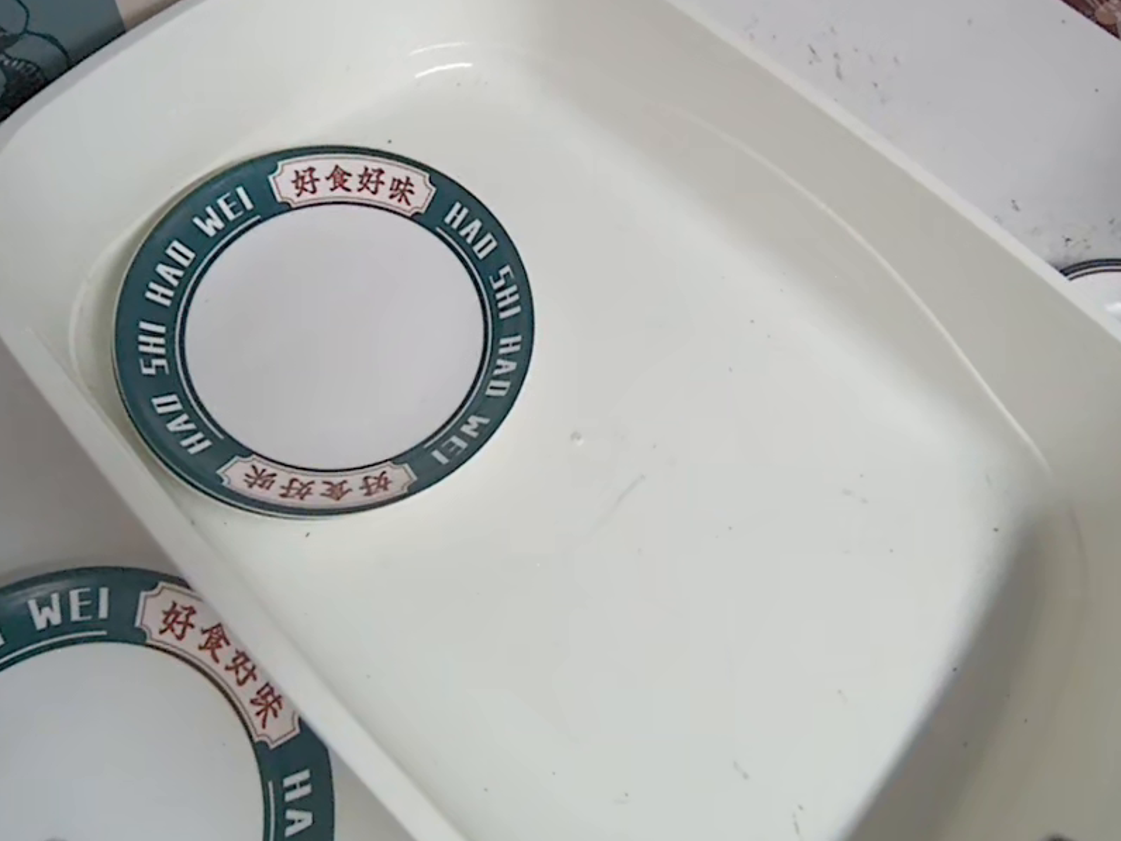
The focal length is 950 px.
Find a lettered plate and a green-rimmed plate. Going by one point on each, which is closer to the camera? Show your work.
Lettered plate: pixel (71, 717), depth ≈ 34.4 cm
Green-rimmed plate: pixel (324, 306), depth ≈ 43.6 cm
Compare the depths: 34.4 < 43.6
Closer: lettered plate
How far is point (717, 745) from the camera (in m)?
0.373
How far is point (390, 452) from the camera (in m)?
0.399
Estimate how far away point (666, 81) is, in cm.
48.4
